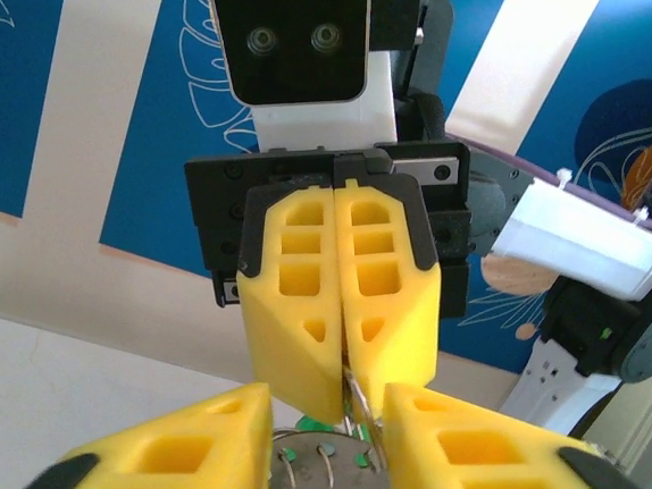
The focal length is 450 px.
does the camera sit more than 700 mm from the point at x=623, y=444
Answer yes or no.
Yes.
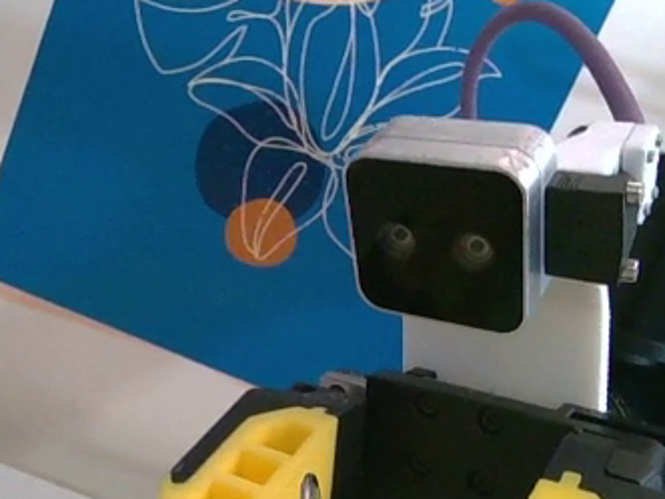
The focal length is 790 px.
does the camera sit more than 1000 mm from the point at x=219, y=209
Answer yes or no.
No.
